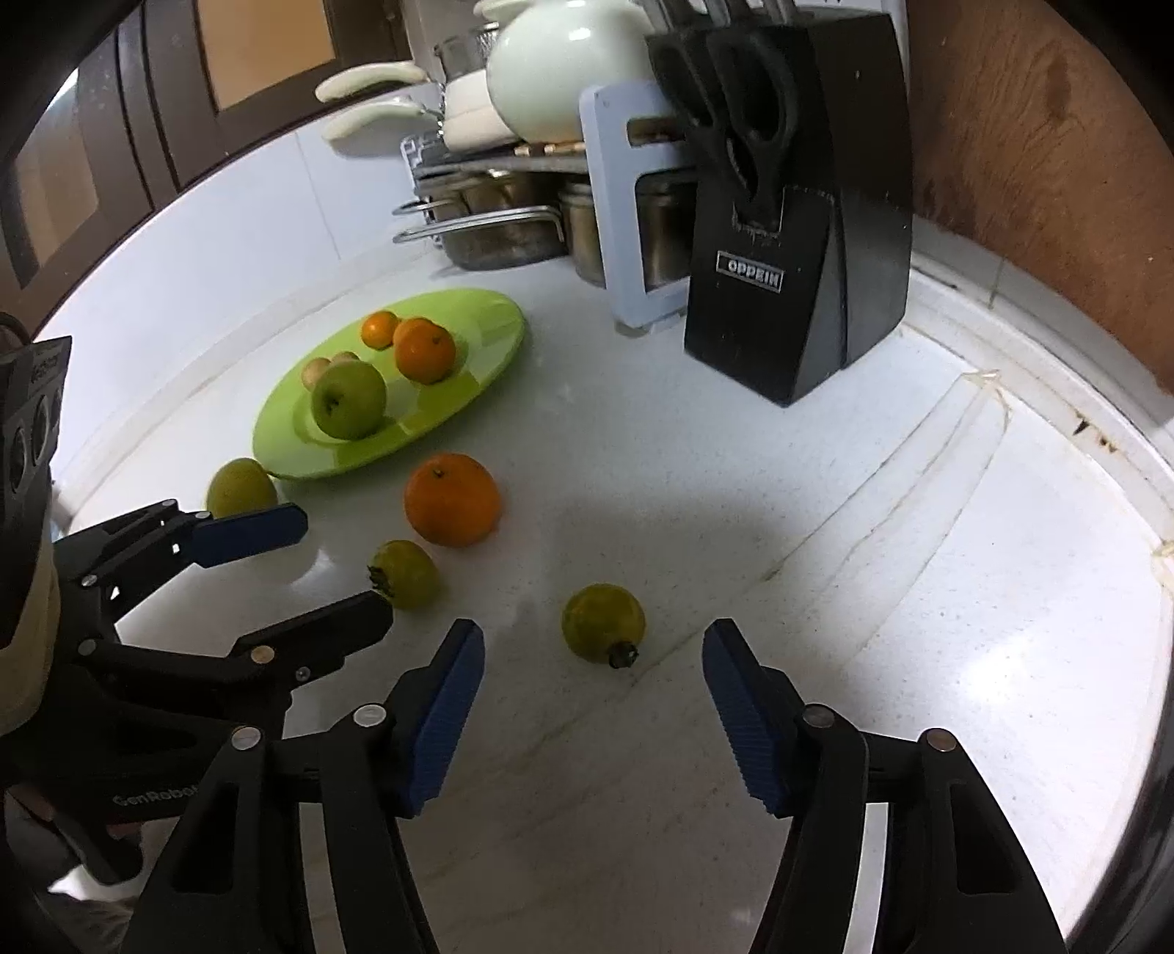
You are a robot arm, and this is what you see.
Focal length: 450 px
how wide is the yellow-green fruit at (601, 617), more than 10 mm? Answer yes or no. yes
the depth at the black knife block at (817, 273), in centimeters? 17.3 cm
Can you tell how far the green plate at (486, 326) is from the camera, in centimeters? 31.2 cm
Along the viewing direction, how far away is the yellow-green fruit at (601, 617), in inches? 5.8 in
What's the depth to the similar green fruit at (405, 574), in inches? 6.6 in
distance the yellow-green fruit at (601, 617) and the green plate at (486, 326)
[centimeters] 24.9 cm
